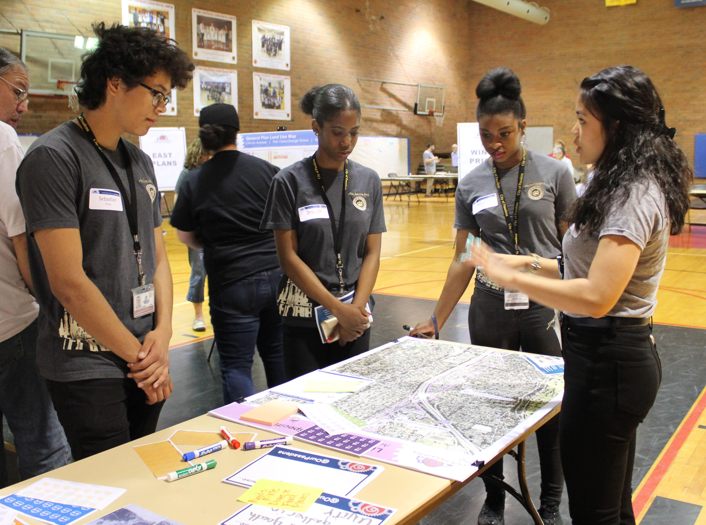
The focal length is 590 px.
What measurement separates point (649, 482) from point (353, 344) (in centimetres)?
135

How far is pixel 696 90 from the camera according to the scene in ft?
47.8

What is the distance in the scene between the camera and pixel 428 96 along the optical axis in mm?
17172

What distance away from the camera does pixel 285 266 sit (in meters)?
2.04

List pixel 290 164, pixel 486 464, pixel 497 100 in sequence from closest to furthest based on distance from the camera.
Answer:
pixel 486 464, pixel 497 100, pixel 290 164

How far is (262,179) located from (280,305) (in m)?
0.64

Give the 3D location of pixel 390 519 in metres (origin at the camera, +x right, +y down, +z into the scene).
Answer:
(0.06, 0.43, 0.98)

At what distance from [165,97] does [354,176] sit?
76 centimetres

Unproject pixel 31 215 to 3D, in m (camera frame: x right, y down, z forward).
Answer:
(-0.74, -0.11, 1.36)

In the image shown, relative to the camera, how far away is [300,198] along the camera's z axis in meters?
2.02

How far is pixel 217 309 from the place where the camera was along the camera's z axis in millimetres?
2432

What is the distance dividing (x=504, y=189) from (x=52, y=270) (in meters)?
1.44

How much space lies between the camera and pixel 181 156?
32.6ft

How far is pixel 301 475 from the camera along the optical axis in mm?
1143

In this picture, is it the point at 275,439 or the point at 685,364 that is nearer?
the point at 275,439

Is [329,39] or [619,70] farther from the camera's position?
[329,39]

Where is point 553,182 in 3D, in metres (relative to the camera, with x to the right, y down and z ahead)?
(0.70, -0.28, 2.04)

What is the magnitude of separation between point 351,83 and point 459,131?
837 centimetres

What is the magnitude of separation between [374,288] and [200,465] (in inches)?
200

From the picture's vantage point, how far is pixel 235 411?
4.86 ft

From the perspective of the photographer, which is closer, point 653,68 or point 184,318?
point 184,318

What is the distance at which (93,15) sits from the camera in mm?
9766

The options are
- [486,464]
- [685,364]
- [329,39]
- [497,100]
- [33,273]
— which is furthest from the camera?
[329,39]
